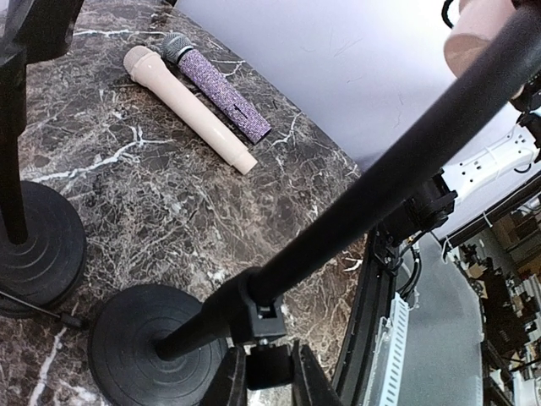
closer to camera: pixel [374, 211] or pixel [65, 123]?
pixel [374, 211]
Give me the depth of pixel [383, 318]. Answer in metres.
about 0.374 m
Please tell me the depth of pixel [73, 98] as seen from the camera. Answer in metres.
about 0.272 m
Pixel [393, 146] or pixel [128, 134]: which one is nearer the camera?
pixel [393, 146]
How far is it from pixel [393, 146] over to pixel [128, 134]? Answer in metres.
about 0.305 m
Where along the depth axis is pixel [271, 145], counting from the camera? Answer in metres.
about 0.454 m
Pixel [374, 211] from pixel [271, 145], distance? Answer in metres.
about 0.400 m
